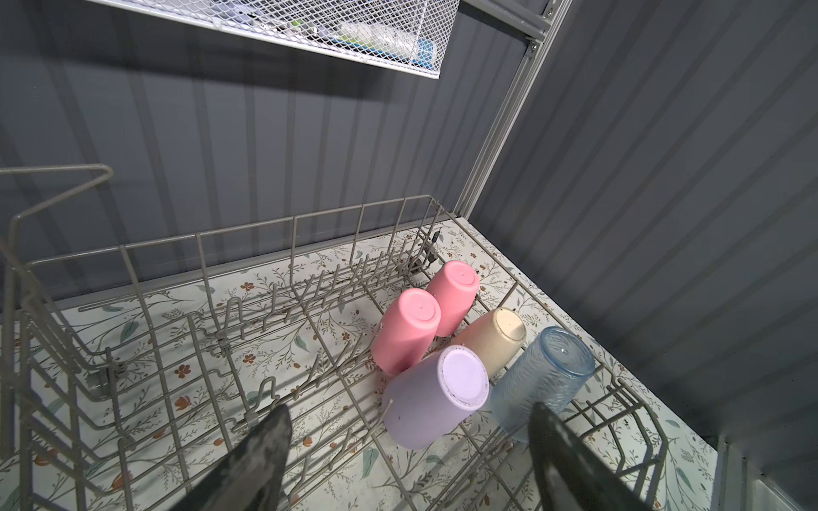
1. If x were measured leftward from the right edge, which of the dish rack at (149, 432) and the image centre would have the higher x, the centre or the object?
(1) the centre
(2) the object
(2)
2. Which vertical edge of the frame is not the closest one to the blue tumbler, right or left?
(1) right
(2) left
(2)
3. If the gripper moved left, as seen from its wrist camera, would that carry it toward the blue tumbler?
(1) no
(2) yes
(1)
